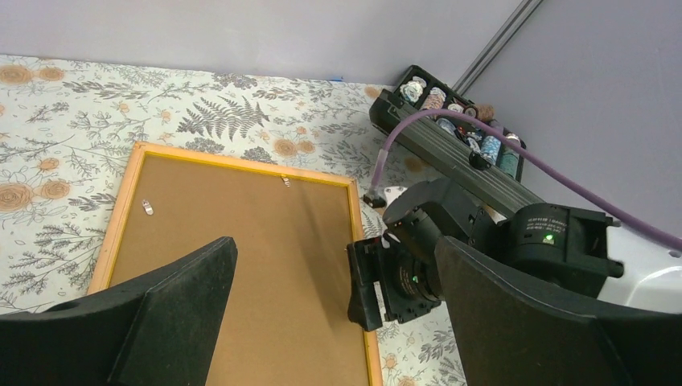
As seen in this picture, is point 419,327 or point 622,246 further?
point 419,327

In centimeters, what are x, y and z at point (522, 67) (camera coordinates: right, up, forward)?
(42.1, 30.2, 80.3)

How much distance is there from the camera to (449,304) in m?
0.130

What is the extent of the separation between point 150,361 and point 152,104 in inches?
21.75

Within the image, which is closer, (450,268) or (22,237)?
(450,268)

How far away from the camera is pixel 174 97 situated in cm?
56.0

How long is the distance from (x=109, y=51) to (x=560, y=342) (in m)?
0.670

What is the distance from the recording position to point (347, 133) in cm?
67.6

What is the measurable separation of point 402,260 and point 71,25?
55.8cm

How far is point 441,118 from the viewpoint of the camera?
28.51 inches

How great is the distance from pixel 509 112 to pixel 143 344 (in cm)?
92.6

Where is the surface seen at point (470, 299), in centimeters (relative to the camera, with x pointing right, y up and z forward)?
(4.1, -3.3, 11.0)

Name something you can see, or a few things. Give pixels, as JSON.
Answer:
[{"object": "board", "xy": [242, 242]}]

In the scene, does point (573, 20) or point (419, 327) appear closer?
point (419, 327)

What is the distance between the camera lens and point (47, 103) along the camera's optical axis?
0.472 m

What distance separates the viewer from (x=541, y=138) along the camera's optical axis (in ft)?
2.590

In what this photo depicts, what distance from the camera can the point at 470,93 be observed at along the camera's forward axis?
0.928 metres

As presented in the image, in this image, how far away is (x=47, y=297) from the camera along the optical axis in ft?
1.172
